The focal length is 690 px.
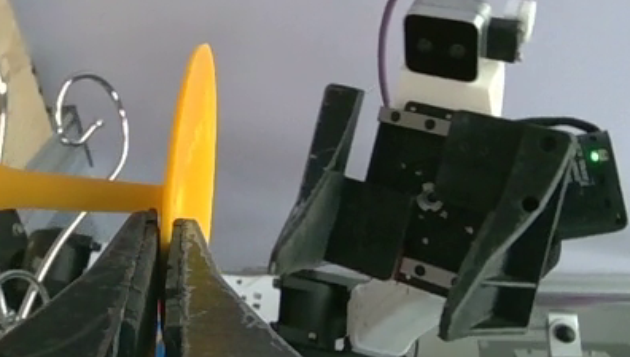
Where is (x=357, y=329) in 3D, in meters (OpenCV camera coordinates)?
(0.036, 0.139, 0.670)

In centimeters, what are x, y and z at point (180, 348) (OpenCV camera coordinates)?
(-1.6, 1.9, 7.9)

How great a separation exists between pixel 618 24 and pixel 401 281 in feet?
1.655

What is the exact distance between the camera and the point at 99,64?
34.14 inches

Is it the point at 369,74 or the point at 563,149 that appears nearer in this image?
the point at 563,149

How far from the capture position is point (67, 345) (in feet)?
0.254

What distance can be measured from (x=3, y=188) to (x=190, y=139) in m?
0.046

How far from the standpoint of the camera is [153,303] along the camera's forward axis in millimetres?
114

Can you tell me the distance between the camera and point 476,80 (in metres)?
0.388

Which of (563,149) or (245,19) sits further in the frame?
(245,19)

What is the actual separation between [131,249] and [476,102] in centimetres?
30.5

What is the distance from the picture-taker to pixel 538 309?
0.959m

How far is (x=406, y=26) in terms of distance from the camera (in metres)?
0.386

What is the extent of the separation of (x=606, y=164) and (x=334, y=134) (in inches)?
6.54

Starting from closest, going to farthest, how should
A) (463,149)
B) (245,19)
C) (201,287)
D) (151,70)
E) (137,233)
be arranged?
1. (201,287)
2. (137,233)
3. (463,149)
4. (245,19)
5. (151,70)

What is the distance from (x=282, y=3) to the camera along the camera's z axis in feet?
2.605

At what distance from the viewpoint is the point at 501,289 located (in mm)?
348

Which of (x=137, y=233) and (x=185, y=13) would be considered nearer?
(x=137, y=233)

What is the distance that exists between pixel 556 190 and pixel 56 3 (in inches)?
27.03

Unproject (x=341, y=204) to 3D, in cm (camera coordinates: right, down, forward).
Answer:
(1.3, 1.4, 39.9)

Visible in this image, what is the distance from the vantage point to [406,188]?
0.403 m

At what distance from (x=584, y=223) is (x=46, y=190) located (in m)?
0.363

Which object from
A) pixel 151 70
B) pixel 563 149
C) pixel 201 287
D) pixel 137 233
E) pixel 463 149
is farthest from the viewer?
pixel 151 70
